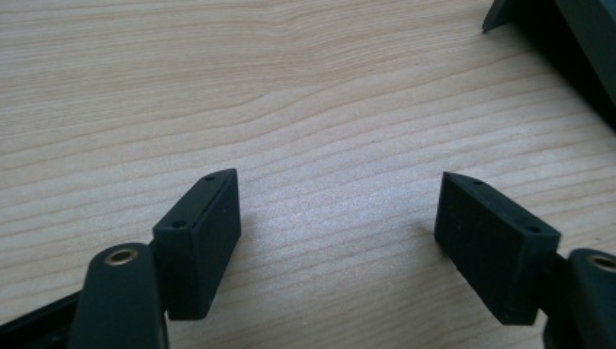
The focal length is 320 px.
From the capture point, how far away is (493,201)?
0.075 meters

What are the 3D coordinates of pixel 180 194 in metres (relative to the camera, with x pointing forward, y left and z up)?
(0.118, 0.048, -0.007)

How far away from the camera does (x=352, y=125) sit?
5.27 inches

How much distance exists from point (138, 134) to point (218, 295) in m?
0.075

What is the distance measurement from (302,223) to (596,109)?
0.460 feet

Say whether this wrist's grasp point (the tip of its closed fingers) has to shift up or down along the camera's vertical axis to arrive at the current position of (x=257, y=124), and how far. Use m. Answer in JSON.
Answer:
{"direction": "up", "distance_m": 0.029}

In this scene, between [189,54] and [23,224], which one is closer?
[23,224]

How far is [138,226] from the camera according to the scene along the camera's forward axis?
112 mm

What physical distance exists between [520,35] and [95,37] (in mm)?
217

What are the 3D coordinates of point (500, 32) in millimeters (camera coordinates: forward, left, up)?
(162, -100, 74)

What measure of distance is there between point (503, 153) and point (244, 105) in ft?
0.362

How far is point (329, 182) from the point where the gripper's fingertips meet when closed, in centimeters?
0.9

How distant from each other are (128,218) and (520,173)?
0.150m

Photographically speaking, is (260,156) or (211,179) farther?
(260,156)

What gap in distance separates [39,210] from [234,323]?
0.276 feet

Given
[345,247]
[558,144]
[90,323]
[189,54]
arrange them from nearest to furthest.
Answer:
1. [90,323]
2. [345,247]
3. [558,144]
4. [189,54]

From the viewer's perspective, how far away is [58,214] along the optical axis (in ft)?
0.374

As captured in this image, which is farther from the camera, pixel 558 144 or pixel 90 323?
pixel 558 144

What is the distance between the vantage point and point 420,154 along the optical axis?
0.128 metres

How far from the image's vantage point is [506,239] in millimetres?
67

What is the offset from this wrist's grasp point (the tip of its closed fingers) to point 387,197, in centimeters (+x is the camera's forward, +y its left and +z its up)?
(0.5, -2.0, -0.1)

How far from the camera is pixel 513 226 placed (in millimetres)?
65

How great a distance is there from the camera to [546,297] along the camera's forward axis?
0.063 m

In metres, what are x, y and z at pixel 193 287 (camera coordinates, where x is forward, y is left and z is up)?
(0.067, 0.024, -0.024)

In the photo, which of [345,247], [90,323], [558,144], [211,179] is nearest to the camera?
[90,323]

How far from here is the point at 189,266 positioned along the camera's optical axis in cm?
6.5

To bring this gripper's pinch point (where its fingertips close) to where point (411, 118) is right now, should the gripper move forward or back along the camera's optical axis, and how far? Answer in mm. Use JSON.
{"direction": "forward", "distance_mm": 22}
